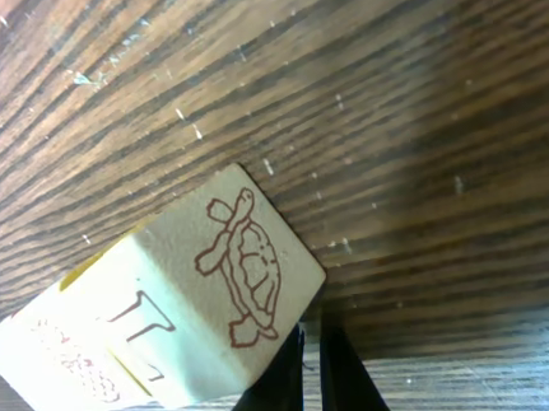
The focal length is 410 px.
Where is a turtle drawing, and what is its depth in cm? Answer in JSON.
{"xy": [241, 253], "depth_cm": 7.5}
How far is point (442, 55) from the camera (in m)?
0.060
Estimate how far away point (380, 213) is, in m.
0.076
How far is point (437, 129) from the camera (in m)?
0.065
